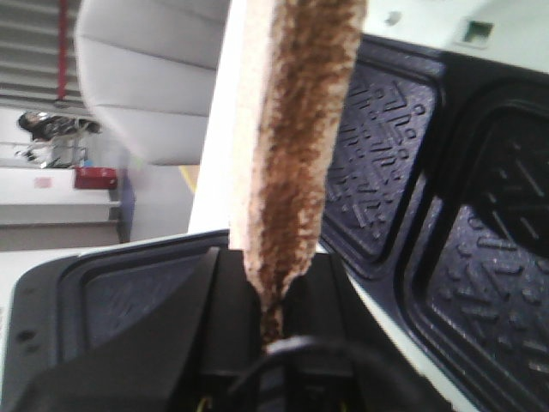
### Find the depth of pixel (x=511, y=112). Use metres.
roughly 0.181 m

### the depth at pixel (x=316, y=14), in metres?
roughly 0.076 m

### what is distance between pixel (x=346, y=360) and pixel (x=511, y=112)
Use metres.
roughly 0.151 m

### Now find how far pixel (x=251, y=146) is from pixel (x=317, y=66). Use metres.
roughly 0.026 m

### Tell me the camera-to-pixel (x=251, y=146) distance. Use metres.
roughly 0.097 m

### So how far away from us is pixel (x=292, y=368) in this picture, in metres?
roughly 0.074 m

